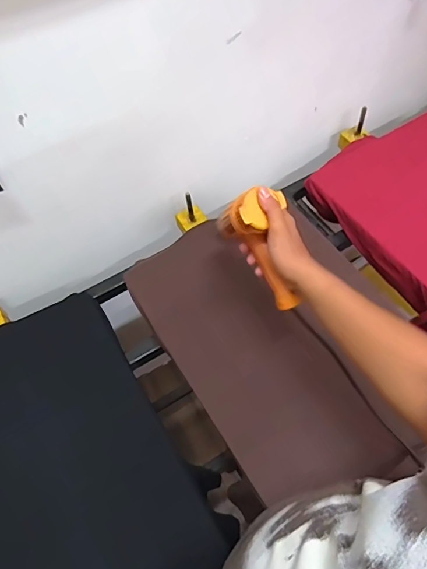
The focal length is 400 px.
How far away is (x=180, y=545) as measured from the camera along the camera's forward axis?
1.970 ft

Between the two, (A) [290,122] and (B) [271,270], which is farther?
(A) [290,122]

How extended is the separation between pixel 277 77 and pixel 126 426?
0.86m

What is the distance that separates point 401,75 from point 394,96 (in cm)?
5.4

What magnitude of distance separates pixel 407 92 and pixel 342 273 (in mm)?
617

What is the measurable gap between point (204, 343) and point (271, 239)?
27.2cm

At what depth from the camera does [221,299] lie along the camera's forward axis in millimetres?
773

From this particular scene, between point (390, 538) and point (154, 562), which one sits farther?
point (154, 562)

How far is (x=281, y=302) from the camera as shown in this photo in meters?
0.61

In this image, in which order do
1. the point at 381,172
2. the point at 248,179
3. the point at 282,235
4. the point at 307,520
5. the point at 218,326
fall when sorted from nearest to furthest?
the point at 307,520
the point at 282,235
the point at 218,326
the point at 381,172
the point at 248,179

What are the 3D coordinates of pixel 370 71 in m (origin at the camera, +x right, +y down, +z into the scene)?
(0.380, -0.509, 1.014)

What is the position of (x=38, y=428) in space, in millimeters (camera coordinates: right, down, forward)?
(-281, 232, 634)

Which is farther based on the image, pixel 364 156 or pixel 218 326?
pixel 364 156

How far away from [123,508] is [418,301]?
0.70 metres

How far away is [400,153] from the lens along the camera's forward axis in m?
0.86

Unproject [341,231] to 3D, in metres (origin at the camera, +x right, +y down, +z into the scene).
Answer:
(0.305, -0.124, 0.967)

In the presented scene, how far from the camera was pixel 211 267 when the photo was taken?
779 mm

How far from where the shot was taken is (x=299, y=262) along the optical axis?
547 mm

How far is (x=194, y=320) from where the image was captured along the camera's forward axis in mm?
765

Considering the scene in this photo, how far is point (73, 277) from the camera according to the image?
1.14 metres

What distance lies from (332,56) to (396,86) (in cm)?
21.7

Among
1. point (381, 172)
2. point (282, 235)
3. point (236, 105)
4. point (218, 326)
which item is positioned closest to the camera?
point (282, 235)

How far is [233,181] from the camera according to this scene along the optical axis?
1143 millimetres
